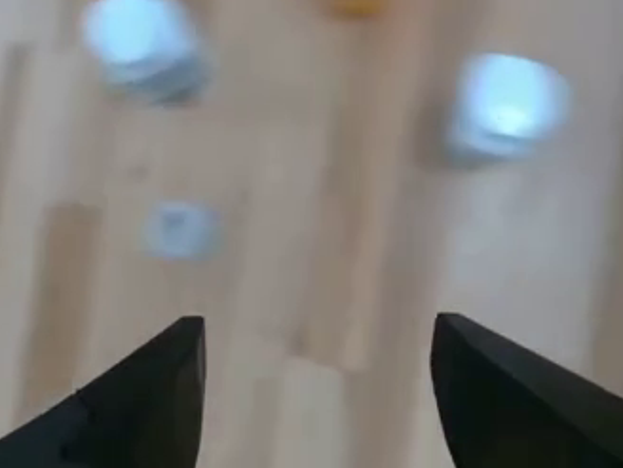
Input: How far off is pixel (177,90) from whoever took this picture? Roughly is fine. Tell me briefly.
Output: Seen from the camera, pixel (177,90) lies at a depth of 370 mm.
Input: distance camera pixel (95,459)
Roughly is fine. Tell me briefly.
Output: In this image, the depth of pixel (95,459) is roughly 59 mm.
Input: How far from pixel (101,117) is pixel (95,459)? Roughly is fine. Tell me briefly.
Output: The direct distance between pixel (95,459) and pixel (101,117) works out to 369 mm.
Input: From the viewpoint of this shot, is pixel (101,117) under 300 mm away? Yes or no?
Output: No
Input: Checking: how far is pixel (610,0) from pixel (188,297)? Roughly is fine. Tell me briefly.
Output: As the crow flies, pixel (610,0) to pixel (188,297) is 312 mm.
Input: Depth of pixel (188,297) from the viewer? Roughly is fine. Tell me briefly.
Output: From the viewpoint of this photo, pixel (188,297) is 393 mm away.
